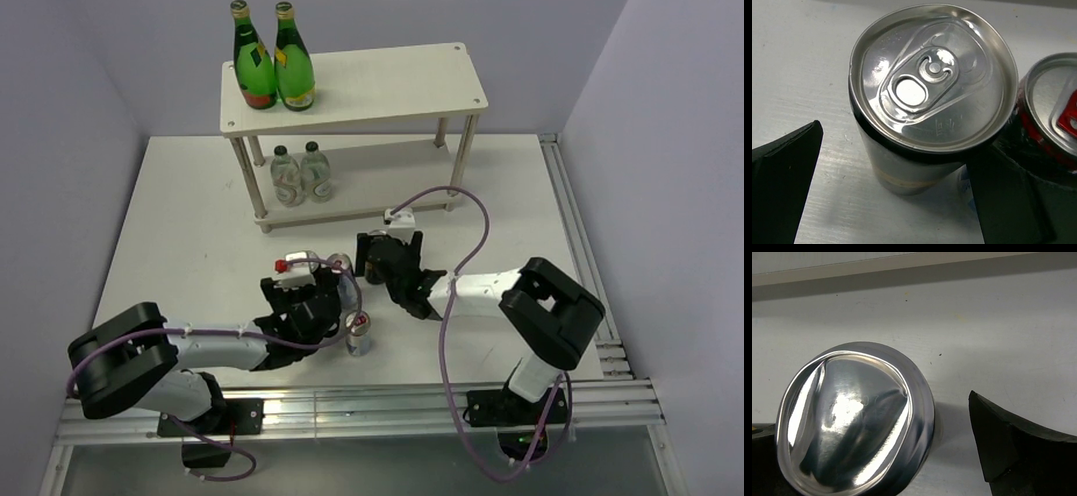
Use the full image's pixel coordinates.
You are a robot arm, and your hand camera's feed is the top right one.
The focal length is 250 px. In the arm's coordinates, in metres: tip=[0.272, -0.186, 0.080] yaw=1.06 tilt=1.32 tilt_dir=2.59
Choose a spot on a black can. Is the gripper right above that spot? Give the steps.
Black can: at (932, 82)
Spot straight below the gripper: (891, 129)
Error right in the picture: about 0.005 m
Error up in the picture: about -0.010 m, after correcting for the viewing angle (in raw pixels, the point is above the landing spot)
Picture right, in the arm's axes = (cos(yaw), sin(yaw)) = (cos(1.06), sin(1.06)) = (0.489, 0.872)
Picture up, in the arm's axes = (-sin(yaw), cos(yaw)) = (-0.872, 0.489)
Move = error right * picture right + error up * picture up = 0.005 * (0.489, 0.872) + (-0.010) * (-0.872, 0.489) = (0.011, -0.001) m
Target = tip + move = (0.272, -0.186) + (0.011, -0.001) = (0.283, -0.187) m
Length of the move = sqrt(0.011^2 + (-0.001)^2) = 0.011 m
Lined up (within 0.02 m)? 0.011 < 0.02, so yes
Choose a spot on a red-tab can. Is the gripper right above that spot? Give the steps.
Red-tab can: at (1072, 110)
Spot straight below the gripper: (891, 129)
Error right in the picture: about 0.064 m
Error up in the picture: about -0.010 m, after correcting for the viewing angle (in raw pixels, the point is above the landing spot)
Picture right, in the arm's axes = (cos(yaw), sin(yaw)) = (cos(1.06), sin(1.06)) = (0.489, 0.872)
Picture up, in the arm's axes = (-sin(yaw), cos(yaw)) = (-0.872, 0.489)
Move = error right * picture right + error up * picture up = 0.064 * (0.489, 0.872) + (-0.010) * (-0.872, 0.489) = (0.040, 0.051) m
Target = tip + move = (0.272, -0.186) + (0.040, 0.051) = (0.312, -0.135) m
Length of the move = sqrt(0.040^2 + 0.051^2) = 0.065 m
Lined up (within 0.02 m)? 0.065 >= 0.02, so no
